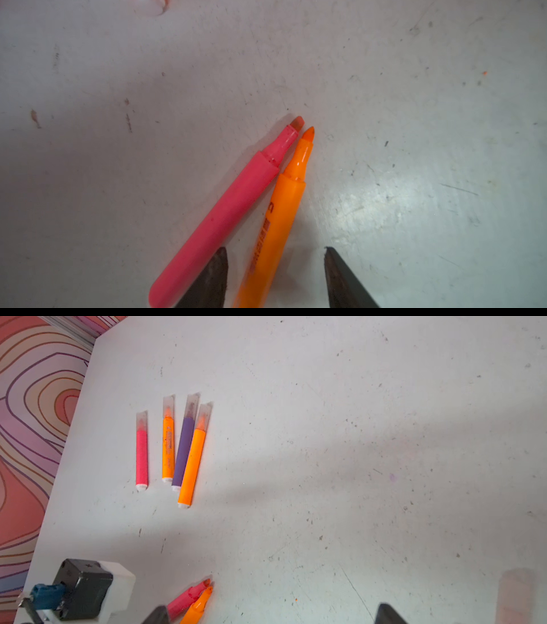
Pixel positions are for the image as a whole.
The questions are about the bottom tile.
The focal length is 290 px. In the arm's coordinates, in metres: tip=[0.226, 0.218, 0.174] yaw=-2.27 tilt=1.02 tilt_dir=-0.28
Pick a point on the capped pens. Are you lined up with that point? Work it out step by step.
Capped pens: pixel (184, 450)
Going straight down, the gripper lands at: (380, 605)
Error right in the picture ≈ -0.225 m
Error up in the picture ≈ 0.175 m
Picture right, in the arm's axes = (cos(yaw), sin(yaw)) = (cos(-2.27), sin(-2.27)) = (-0.644, -0.765)
Picture up, in the arm's axes = (-sin(yaw), cos(yaw)) = (0.765, -0.644)
Move = error right · picture right + error up · picture up = -0.225 · (-0.644, -0.765) + 0.175 · (0.765, -0.644) = (0.279, 0.059) m
Target = tip + move = (0.226, 0.218) + (0.279, 0.059) = (0.505, 0.277) m
Length of the move = √(0.279² + 0.059²) = 0.285 m
Lined up (within 0.02 m)? 0.285 ≥ 0.02, so no
